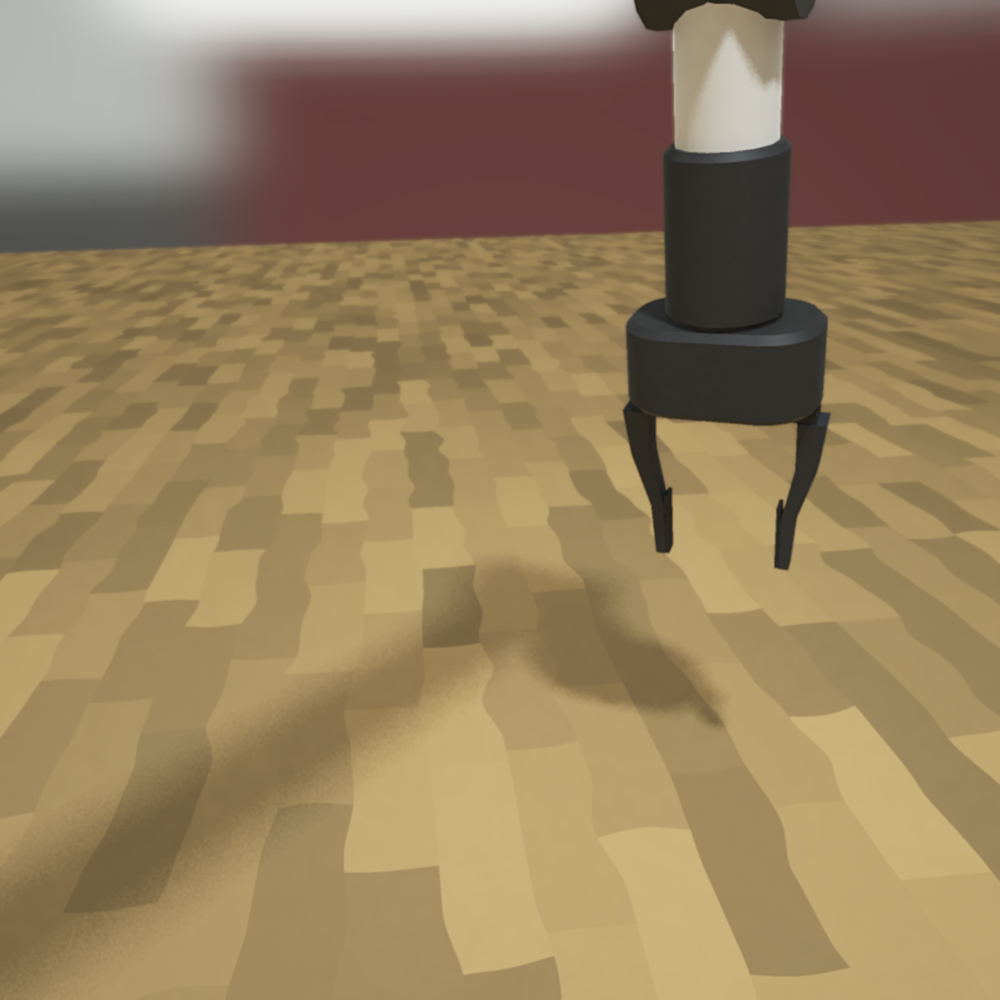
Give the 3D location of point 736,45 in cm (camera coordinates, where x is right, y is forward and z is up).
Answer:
(8.8, 35.6, 16.8)

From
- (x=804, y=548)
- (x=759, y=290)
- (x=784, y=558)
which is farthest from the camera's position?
(x=804, y=548)

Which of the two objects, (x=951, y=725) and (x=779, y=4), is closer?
(x=779, y=4)

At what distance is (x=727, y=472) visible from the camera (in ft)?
3.531

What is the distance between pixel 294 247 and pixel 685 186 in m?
3.864

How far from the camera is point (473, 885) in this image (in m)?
0.475

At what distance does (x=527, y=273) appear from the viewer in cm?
293.9

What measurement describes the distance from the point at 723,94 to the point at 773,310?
9.0cm

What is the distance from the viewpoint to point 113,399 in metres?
1.480

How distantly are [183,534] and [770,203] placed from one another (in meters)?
0.706

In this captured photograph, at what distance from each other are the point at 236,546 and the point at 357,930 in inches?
20.16

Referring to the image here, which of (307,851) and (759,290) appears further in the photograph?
(307,851)

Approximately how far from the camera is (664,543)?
49.7cm

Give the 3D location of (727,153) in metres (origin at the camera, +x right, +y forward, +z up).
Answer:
(0.088, 0.373, 0.134)

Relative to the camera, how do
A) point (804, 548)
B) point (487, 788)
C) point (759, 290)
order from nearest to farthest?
point (759, 290) → point (487, 788) → point (804, 548)

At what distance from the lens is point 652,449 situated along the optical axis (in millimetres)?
475

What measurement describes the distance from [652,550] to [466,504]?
21.8cm

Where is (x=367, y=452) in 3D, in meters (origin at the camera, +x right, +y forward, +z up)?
(-0.163, 1.181, 0.058)

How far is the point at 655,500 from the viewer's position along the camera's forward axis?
486 mm

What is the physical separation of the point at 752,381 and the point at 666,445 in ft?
2.553

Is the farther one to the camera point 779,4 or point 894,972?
point 894,972

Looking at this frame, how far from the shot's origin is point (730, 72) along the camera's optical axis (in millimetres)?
361

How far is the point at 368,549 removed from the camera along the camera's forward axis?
88.7 centimetres
